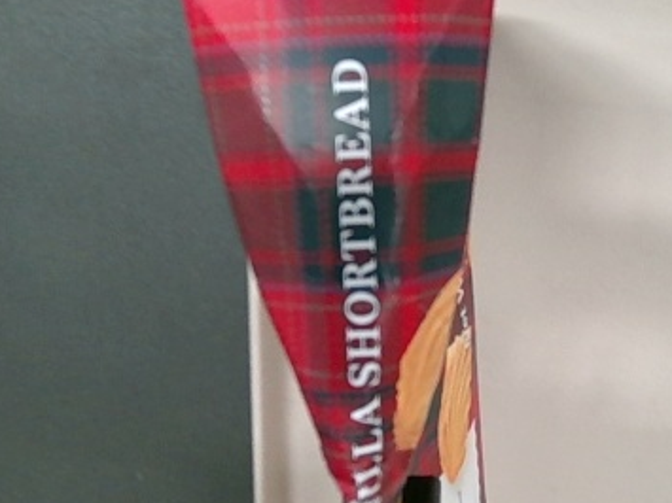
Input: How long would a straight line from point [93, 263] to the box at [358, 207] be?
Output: 193 millimetres
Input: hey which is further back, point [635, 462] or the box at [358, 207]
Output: Point [635, 462]
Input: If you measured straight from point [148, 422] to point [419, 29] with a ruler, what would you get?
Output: 216 millimetres
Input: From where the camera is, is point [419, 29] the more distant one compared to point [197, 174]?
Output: No
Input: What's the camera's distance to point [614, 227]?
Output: 231 millimetres
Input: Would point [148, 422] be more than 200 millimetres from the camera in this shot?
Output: Yes
